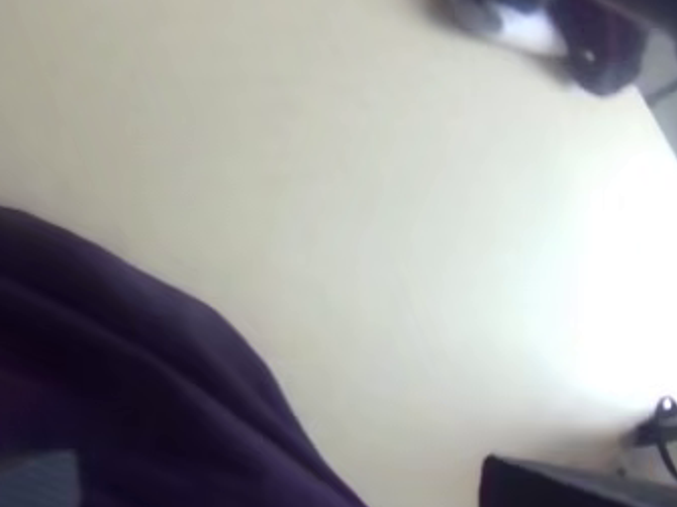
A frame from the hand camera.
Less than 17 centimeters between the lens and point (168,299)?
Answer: No
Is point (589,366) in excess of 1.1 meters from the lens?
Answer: No
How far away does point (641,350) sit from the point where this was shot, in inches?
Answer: Around 20.8 inches.
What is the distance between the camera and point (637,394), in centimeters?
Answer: Close to 50.8 centimeters.
